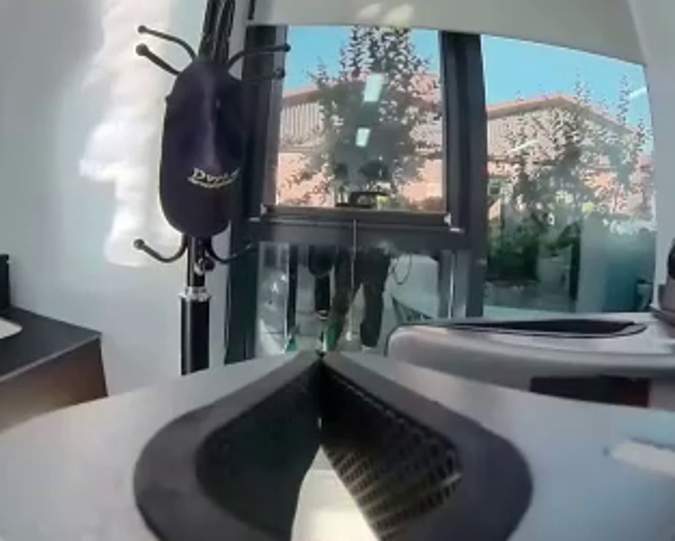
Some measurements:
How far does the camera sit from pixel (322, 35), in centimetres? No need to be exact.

~92 centimetres

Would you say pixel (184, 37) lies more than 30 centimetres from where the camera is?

yes

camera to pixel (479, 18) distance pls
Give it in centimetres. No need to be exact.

~81 centimetres

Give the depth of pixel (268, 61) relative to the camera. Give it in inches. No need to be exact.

~37 inches

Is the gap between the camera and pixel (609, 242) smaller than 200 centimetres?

yes

